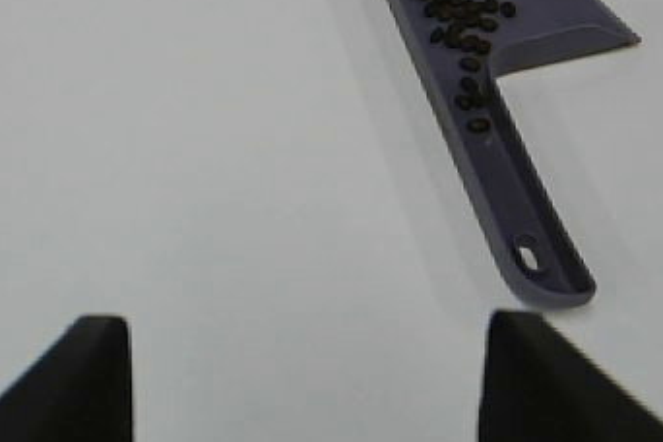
- how far the beans from gripper fingers
- ~419 mm.
- how far the dustpan from gripper fingers
- ~427 mm.
